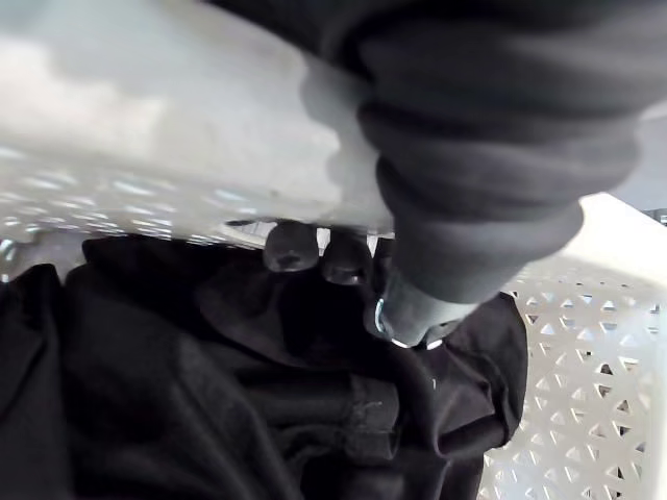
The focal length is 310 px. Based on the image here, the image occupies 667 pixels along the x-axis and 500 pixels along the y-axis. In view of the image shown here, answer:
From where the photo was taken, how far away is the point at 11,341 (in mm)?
115

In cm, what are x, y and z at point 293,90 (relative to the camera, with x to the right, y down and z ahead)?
(-0.8, -2.8, 5.1)

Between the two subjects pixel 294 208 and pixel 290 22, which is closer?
pixel 290 22

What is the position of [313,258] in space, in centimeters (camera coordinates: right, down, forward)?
(-1.0, 0.0, 10.5)

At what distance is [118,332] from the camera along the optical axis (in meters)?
0.13

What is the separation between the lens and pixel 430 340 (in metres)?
0.10

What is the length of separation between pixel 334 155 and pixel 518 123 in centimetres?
3.1

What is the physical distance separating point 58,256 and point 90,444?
0.11 meters

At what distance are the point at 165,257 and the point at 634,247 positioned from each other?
0.21 meters

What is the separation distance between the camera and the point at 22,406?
102 millimetres

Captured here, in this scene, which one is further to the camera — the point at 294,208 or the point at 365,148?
the point at 294,208

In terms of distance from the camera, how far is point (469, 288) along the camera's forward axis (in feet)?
0.23

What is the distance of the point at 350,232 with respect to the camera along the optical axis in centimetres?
11.4

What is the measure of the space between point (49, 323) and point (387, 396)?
142mm

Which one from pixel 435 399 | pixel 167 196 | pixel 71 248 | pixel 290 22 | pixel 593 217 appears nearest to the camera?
pixel 290 22

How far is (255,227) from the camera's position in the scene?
0.12 m

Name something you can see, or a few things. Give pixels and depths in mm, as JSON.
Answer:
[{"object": "black garment", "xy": [207, 397], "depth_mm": 116}]

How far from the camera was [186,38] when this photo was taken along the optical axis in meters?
0.04
